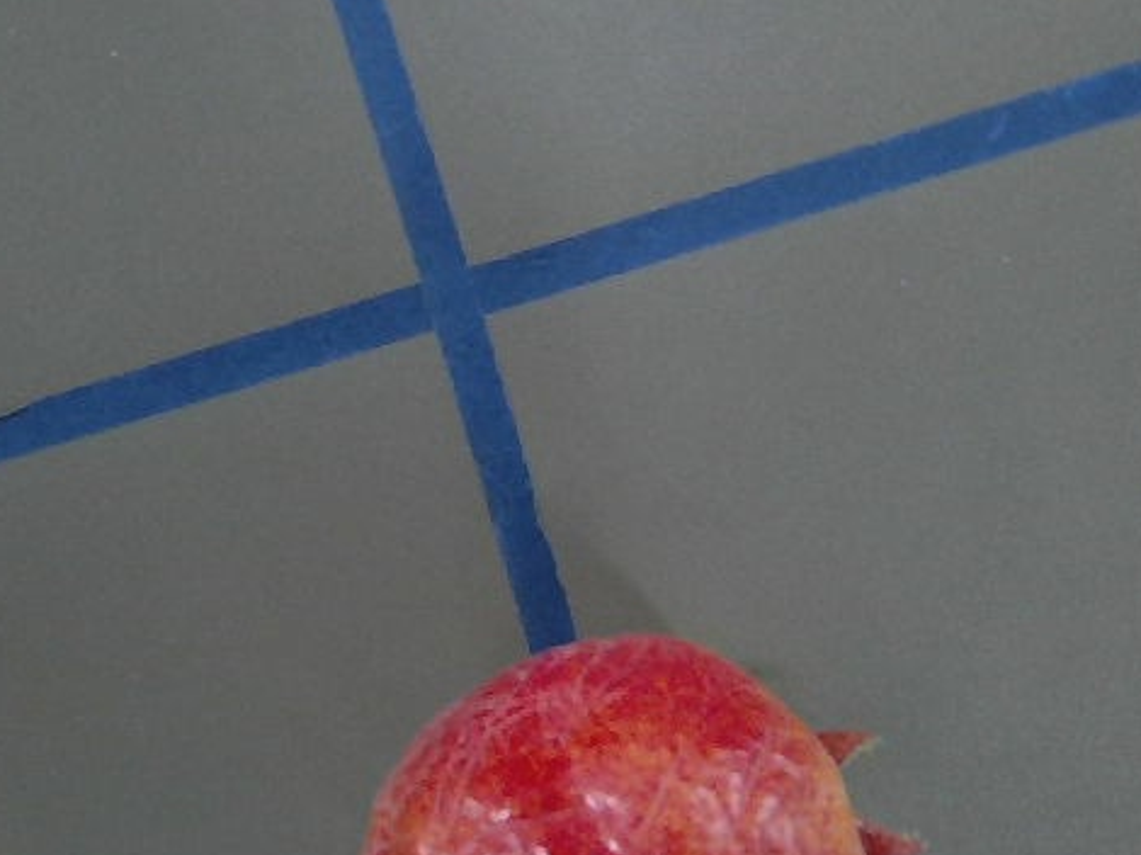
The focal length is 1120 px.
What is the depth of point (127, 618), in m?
0.23
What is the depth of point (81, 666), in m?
0.23
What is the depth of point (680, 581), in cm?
21.7
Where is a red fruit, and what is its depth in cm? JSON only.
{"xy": [615, 819], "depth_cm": 15.1}
